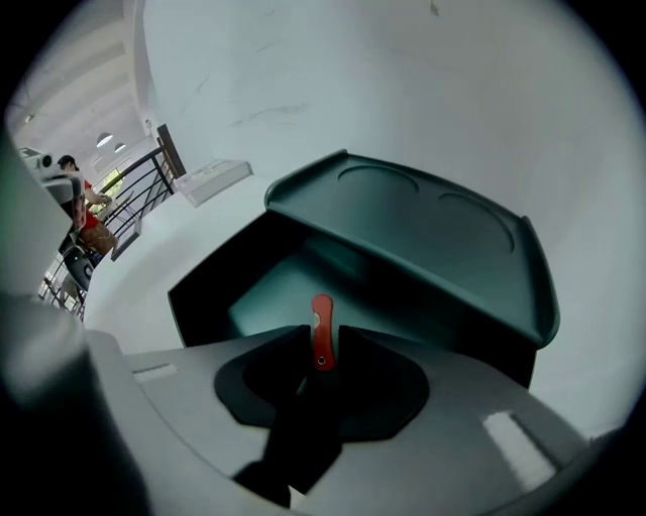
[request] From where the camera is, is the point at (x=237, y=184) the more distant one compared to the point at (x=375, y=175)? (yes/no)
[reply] yes
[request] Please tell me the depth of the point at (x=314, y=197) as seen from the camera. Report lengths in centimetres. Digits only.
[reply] 13.2
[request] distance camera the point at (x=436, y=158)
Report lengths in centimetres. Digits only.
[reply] 12.7
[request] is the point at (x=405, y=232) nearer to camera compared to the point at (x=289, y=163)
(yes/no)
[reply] yes
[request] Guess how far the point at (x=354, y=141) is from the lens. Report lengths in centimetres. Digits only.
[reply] 17.0
